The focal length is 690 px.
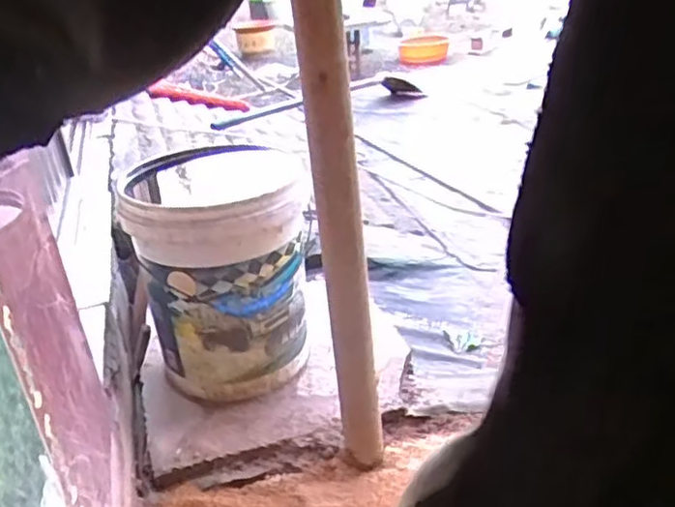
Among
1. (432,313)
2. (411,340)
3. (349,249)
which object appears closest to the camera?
(349,249)

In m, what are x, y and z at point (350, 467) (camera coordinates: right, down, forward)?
(0.020, 0.323, 1.035)

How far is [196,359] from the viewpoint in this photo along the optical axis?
114.1cm

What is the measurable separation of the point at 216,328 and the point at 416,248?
78.3cm

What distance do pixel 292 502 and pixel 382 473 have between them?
0.455 feet

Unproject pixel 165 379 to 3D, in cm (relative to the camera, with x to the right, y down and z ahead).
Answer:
(-30.1, 22.1, 120.3)

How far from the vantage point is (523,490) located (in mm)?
371

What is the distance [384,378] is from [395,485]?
8.60 inches

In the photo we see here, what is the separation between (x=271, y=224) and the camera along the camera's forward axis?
3.491 feet

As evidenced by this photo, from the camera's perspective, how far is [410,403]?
3.733 ft

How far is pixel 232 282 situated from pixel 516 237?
81.4cm

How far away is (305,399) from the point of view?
3.802 ft

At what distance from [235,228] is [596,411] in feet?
2.451

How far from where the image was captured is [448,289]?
1.620 m

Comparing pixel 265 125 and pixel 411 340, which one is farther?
pixel 265 125

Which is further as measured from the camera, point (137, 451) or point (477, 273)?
point (477, 273)

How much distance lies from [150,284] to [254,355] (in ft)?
0.672

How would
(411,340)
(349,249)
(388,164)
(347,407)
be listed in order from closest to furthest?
(349,249), (347,407), (411,340), (388,164)

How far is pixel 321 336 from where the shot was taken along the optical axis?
4.920 ft

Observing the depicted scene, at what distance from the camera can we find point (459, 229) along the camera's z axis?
187.1 centimetres

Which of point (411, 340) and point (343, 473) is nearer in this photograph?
point (343, 473)

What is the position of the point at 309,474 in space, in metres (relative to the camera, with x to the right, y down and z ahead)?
(-0.042, 0.334, 1.037)

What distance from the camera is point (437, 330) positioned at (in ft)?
4.725
